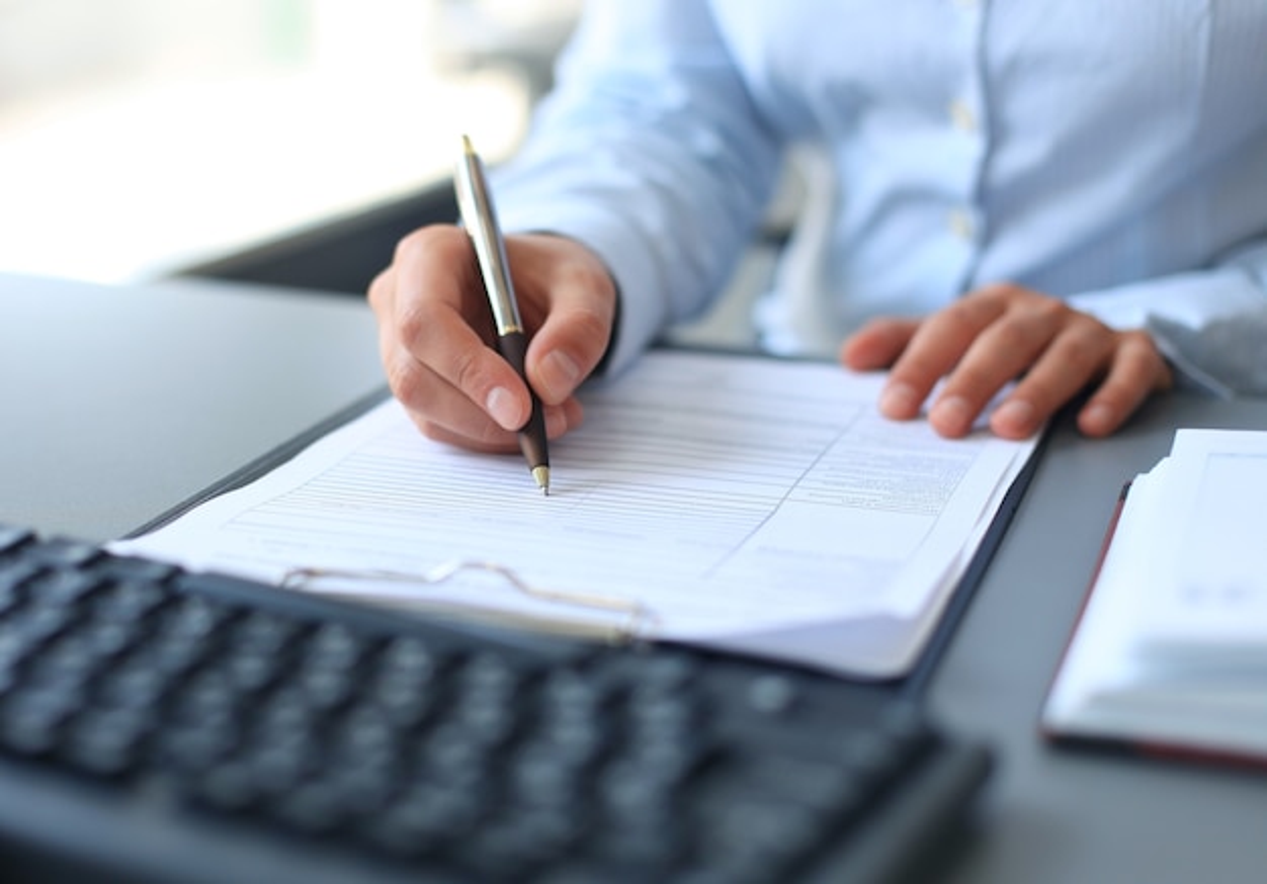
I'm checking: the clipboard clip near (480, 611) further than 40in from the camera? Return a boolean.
false

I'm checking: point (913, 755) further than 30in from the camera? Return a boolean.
false

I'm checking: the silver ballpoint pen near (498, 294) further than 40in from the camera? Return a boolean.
false

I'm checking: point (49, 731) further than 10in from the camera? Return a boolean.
true

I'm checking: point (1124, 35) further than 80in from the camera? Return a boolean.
false

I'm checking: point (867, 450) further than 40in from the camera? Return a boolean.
false

